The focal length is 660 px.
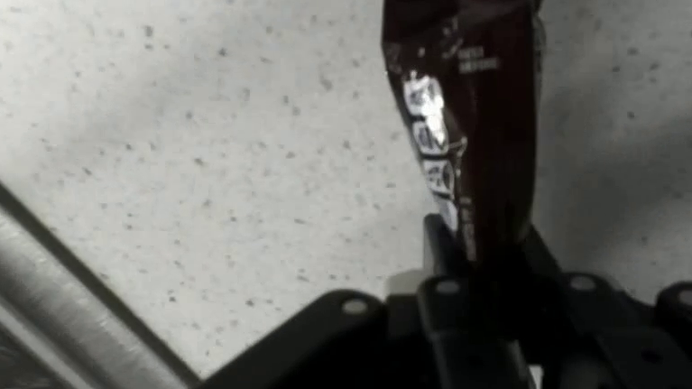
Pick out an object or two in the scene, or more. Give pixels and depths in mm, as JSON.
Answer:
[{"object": "brown wrapped bar", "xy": [484, 87], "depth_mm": 126}]

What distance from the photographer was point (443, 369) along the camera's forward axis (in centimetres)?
9.5

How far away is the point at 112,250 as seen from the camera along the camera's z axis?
224 millimetres

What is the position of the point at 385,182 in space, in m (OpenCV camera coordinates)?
(0.012, -0.004, 0.205)

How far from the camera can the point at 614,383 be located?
9.5cm

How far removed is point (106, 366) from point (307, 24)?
150 mm

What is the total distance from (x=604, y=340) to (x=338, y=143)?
0.11m

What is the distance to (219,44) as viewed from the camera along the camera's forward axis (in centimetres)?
18.9

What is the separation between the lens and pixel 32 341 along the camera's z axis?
244 millimetres

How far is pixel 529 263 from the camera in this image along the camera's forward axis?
141 mm

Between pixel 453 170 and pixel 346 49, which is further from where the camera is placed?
pixel 346 49

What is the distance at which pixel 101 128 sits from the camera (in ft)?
0.67

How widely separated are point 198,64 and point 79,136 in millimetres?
46

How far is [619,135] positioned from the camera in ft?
0.63

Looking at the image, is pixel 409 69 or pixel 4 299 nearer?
pixel 409 69

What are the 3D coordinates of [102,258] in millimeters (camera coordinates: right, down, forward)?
(-83, 22, 226)

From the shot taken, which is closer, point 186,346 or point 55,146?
point 55,146
